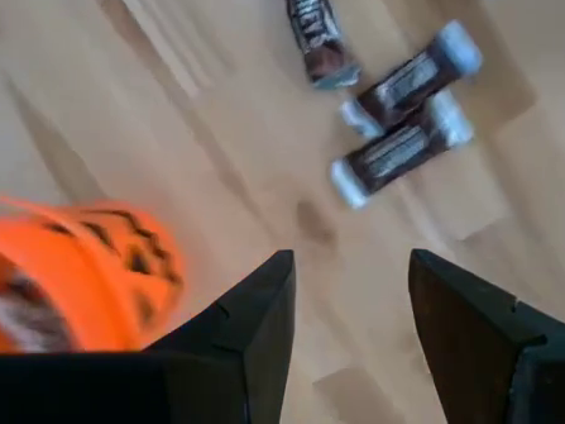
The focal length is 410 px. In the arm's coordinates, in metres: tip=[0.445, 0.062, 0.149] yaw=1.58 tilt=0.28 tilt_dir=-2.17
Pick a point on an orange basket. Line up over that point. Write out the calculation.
Orange basket: pixel (34, 272)
Spot straight below the gripper: (391, 181)
Error right in the picture ≈ -0.142 m
Error up in the picture ≈ -0.027 m
Picture right, in the arm's axes = (cos(yaw), sin(yaw)) = (cos(1.58), sin(1.58)) = (-0.009, 1.000)
Picture up, in the arm's axes = (-sin(yaw), cos(yaw)) = (-1.000, -0.009)
Move = error right × picture right + error up × picture up = -0.142 × (-0.009, 1.000) + (-0.027) × (-1.000, -0.009) = (0.028, -0.142) m
Target = tip + move = (0.445, 0.062) + (0.028, -0.142) = (0.473, -0.080) m
Distance to move = √(0.028² + (-0.142)²) = 0.145 m
Lined up already (within 0.02 m)? 0.145 ≥ 0.02, so no
